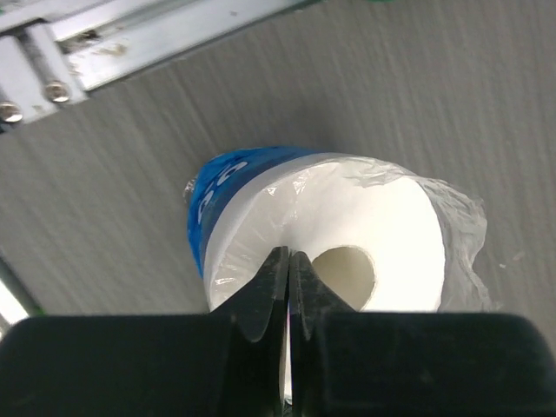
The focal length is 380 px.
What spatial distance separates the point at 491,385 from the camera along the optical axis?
3.0 cm

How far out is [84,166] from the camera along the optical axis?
224mm

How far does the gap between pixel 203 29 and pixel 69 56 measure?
81 millimetres

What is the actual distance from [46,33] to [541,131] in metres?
0.355

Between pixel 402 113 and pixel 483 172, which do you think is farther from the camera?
pixel 483 172

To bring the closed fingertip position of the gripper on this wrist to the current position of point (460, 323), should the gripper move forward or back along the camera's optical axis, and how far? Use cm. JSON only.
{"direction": "back", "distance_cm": 11.6}

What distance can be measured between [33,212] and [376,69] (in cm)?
23.1

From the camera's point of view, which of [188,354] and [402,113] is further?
[402,113]

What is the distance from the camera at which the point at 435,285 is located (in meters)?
0.164

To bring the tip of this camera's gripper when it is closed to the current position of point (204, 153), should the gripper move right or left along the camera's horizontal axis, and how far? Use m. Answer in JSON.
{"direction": "left", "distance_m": 0.049}

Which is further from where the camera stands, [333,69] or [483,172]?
[483,172]

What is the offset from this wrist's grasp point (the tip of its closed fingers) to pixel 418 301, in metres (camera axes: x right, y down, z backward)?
(0.059, 0.023, -0.014)

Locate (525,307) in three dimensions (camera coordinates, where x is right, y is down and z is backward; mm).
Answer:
(225, 91, -330)

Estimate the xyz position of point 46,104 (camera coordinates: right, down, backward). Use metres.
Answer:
(-0.138, -0.062, -0.229)

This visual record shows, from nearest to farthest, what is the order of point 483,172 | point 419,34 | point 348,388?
1. point 348,388
2. point 419,34
3. point 483,172

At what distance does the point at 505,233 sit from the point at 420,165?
10.5 cm

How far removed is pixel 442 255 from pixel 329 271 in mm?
53

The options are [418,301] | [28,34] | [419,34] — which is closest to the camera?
[418,301]

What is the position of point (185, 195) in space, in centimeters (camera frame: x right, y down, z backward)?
(-5.8, -0.9, -24.1)

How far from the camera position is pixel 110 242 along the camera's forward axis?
23.7 cm

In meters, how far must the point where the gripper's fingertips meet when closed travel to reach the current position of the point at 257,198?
0.027

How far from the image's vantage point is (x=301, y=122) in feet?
0.808

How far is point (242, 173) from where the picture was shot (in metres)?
0.179

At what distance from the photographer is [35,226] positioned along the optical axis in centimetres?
22.6

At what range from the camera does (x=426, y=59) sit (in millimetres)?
255

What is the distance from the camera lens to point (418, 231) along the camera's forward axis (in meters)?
0.156

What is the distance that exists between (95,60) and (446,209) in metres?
0.262
